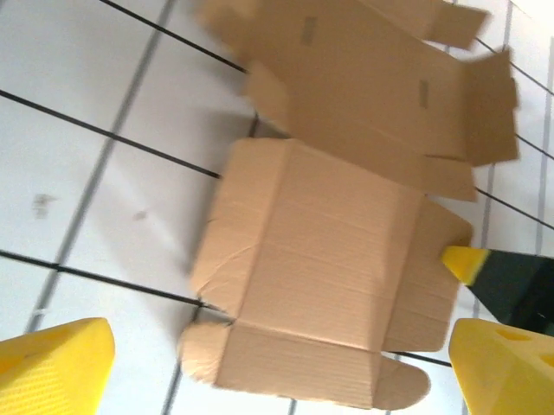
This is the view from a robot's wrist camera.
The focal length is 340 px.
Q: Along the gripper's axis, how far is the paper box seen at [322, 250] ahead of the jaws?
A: Looks like 175 millimeters.
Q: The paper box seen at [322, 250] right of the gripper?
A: yes
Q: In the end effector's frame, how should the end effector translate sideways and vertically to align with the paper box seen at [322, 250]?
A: The gripper should go 37 millimeters to the right and 87 millimeters down.
